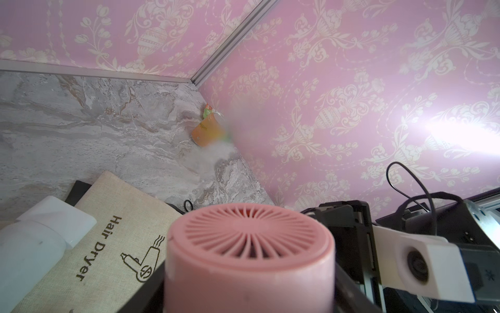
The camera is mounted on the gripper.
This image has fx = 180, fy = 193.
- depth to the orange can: 0.561 meters.
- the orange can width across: 0.075 meters.
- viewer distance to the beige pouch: 0.263 meters.
